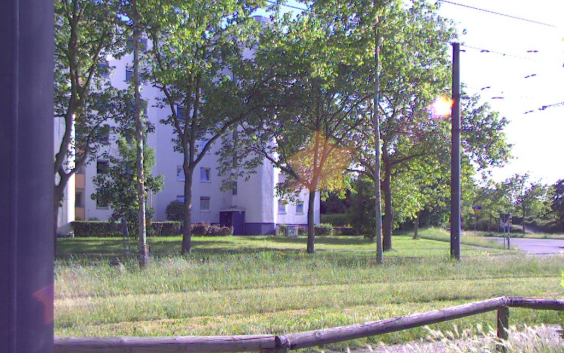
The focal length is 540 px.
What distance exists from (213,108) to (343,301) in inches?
857

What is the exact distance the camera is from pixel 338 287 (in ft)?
38.2

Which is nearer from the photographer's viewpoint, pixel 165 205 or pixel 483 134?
pixel 483 134

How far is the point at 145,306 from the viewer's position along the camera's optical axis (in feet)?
26.4

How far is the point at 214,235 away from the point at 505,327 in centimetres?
3276

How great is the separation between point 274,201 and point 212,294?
48938mm

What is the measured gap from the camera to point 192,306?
8.28m

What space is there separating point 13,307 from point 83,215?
33797 millimetres

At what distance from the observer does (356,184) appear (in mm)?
50684

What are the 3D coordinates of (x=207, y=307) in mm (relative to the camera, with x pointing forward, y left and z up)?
(8495, 1198, -2035)

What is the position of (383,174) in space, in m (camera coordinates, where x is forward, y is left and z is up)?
(37.19, -6.67, 0.05)

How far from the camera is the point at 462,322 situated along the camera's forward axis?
25.6 ft

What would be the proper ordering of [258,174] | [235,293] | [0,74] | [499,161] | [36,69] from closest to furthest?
[0,74], [36,69], [235,293], [499,161], [258,174]

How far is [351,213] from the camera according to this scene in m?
49.9

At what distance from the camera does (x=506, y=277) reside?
15.2m

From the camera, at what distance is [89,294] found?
965 centimetres

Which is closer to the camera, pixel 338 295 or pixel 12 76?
pixel 12 76

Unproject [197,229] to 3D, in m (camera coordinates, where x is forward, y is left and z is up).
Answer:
(45.87, 7.37, -4.36)

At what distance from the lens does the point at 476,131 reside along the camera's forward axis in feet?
105

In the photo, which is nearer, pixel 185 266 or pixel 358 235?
pixel 185 266

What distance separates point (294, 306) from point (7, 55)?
7385 mm

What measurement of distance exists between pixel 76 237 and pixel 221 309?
2585cm

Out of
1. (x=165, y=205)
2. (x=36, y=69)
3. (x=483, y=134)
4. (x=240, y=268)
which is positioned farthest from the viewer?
(x=165, y=205)
